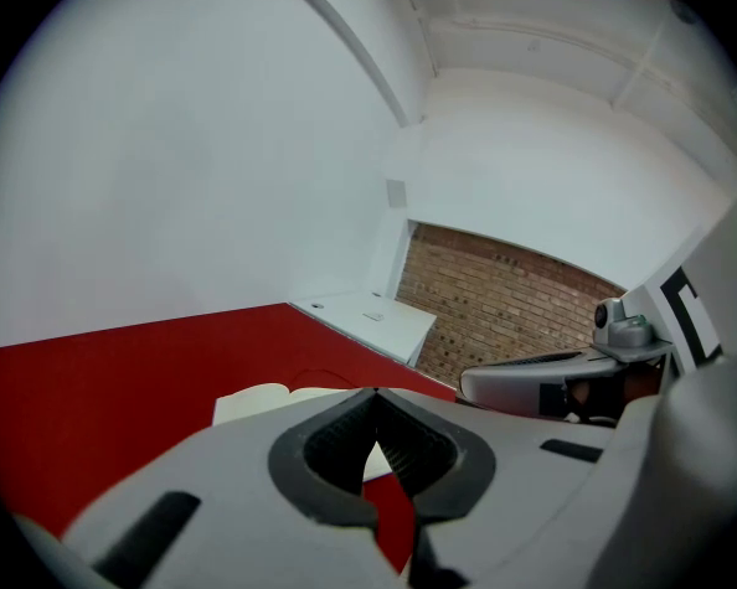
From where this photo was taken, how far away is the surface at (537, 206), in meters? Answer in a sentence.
The surface at (537, 206) sits 0.993 m from the camera.

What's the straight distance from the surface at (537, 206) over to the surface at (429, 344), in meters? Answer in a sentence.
The surface at (537, 206) and the surface at (429, 344) sit about 1.418 m from each other.

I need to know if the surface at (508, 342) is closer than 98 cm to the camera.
No

